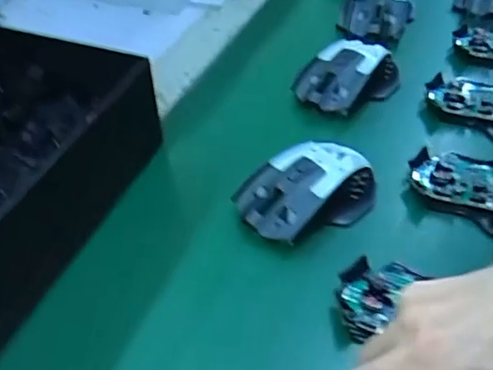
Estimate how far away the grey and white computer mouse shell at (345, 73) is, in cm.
50.9
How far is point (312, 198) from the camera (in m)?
0.390
